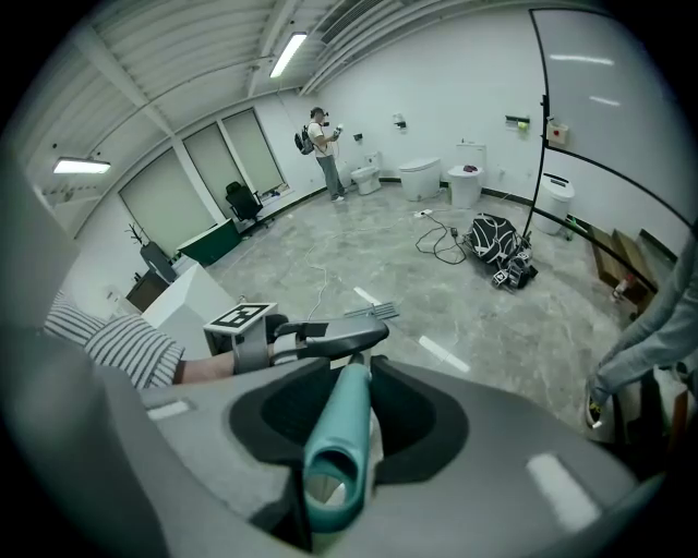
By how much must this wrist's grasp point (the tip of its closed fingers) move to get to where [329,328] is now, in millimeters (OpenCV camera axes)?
(-14, -1, 56)

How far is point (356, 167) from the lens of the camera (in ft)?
11.97

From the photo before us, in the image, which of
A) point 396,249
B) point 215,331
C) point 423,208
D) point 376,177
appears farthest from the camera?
point 376,177

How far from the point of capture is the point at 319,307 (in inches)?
46.63

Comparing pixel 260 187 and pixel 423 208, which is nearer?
pixel 423 208

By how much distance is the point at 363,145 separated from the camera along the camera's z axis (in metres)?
3.01

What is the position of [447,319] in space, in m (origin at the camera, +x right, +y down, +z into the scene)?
(0.556, 0.243, 0.846)

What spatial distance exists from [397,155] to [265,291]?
315.1 centimetres

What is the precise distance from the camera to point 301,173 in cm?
361.6

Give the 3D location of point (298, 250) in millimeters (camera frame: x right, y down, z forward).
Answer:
(-638, -334, 1952)

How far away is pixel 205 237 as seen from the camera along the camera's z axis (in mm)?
2456

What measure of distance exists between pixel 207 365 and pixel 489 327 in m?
1.10

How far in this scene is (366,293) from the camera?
115.6 centimetres

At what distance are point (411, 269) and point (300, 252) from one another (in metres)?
1.28

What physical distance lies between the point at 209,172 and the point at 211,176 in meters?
0.08

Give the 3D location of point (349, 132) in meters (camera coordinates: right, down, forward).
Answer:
(-0.017, -3.269, 3.002)

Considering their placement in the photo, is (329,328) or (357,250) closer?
(329,328)

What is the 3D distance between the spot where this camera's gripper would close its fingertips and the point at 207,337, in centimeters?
15.3

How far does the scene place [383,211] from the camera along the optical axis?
6.856 ft

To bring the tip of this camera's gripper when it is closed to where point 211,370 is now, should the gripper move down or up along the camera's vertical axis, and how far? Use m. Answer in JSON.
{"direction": "down", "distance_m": 0.025}

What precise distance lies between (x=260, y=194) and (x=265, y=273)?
2.77 metres

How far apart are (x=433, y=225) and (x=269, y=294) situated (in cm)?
177.5

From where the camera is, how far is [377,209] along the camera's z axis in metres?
2.19

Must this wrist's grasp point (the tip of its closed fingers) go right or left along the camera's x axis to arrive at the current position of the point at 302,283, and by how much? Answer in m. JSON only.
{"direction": "left", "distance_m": 0.421}

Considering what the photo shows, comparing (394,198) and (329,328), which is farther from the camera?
(394,198)

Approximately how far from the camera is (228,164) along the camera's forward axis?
8.825 feet

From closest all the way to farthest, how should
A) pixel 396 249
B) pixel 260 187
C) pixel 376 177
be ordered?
1. pixel 396 249
2. pixel 376 177
3. pixel 260 187
